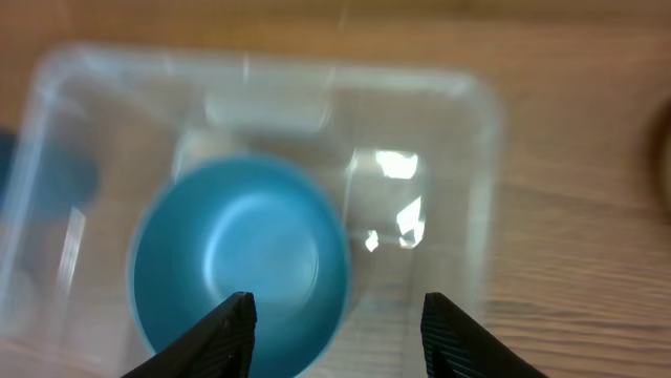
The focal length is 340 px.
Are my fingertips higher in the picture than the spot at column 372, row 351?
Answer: yes
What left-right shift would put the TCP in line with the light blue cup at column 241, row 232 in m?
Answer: left 0.081
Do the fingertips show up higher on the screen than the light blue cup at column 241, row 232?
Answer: no
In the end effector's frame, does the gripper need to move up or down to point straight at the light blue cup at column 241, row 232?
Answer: down
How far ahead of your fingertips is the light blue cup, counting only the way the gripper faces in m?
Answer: 0.182
